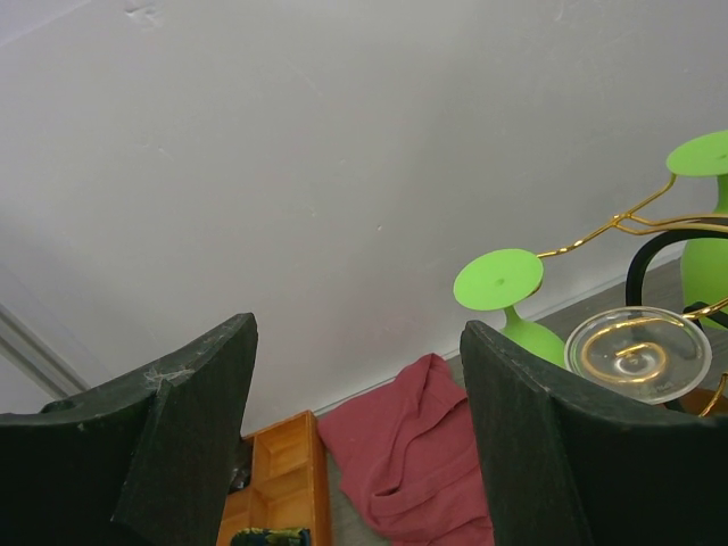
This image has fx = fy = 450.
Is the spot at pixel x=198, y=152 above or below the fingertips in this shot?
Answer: The spot at pixel x=198, y=152 appears above the fingertips in the shot.
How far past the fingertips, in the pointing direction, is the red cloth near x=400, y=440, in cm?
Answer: Roughly 11.2 cm ahead of the tips.
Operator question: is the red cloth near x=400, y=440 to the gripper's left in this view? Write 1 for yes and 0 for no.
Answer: 0
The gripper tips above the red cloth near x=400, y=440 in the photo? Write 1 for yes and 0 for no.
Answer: 1.
